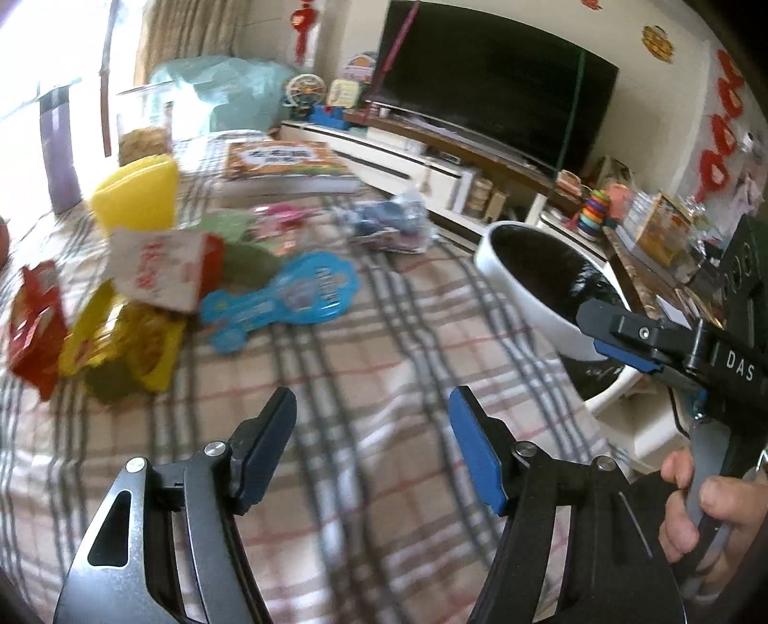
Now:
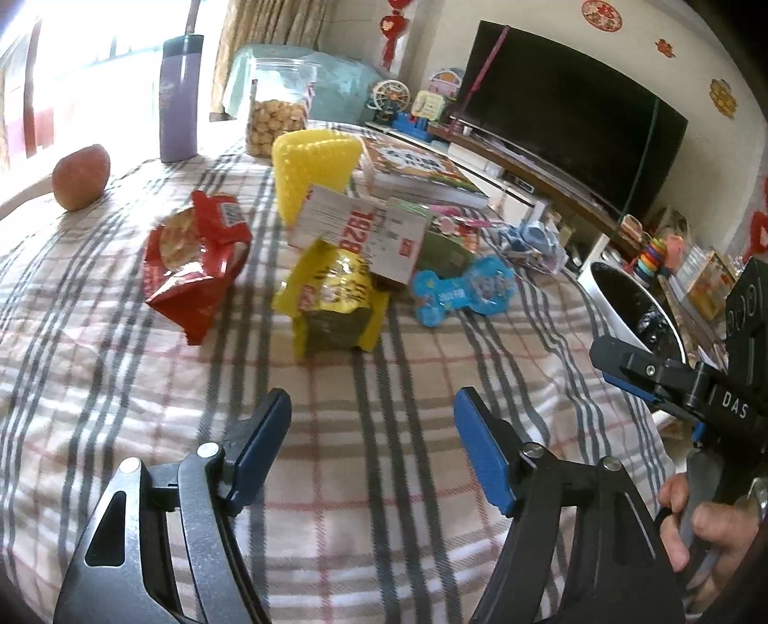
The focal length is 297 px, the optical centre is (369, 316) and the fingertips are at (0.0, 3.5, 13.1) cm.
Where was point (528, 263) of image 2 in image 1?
[383, 246]
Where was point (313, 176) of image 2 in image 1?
[125, 214]
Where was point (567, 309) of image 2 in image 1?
[444, 293]
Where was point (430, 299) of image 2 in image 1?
[224, 323]
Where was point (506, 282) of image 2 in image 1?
[337, 279]
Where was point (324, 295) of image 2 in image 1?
[93, 348]
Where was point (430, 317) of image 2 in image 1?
[226, 343]
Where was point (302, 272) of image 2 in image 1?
[83, 327]
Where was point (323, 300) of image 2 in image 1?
[91, 354]
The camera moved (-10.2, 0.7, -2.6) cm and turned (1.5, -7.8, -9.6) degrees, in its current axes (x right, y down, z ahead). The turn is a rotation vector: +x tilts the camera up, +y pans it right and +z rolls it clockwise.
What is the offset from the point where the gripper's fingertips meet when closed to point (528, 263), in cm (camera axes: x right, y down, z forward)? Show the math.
Match in image 1: (383, 246)
Lens distortion: too large to triangulate
Depth ≈ 25.2 cm
Right of the camera ≈ 15.3 cm
Down from the camera ≈ -5.0 cm
Offset = (right, down, depth) - fingertips = (15.3, -5.0, 25.2) - (0.0, 3.5, 13.1) = (15.3, -8.5, 12.1) cm
Would the fingertips close on that exact spot? no
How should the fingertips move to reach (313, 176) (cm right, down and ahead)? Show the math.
Match in image 1: (125, 214)
Lens distortion: too large to triangulate
Depth ≈ 20.4 cm
Right of the camera ≈ -4.3 cm
Down from the camera ≈ -10.5 cm
Offset = (right, down, depth) - fingertips = (-4.3, -10.5, 20.4) - (0.0, 3.5, 13.1) = (-4.3, -14.0, 7.3) cm
Would the fingertips close on that exact spot? no
